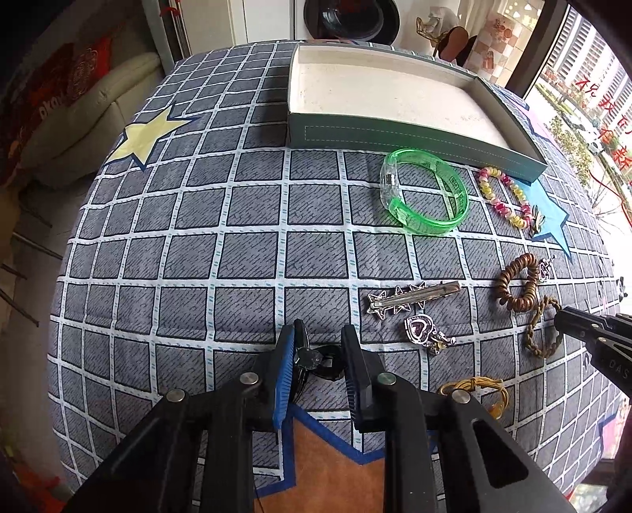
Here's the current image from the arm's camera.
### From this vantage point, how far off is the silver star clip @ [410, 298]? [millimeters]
140

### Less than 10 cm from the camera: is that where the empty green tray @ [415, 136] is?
no

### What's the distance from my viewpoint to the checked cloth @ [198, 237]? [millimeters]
154

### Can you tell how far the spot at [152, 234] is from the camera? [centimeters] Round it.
15

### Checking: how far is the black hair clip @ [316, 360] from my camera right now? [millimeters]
112

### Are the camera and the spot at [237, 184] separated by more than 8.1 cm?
yes

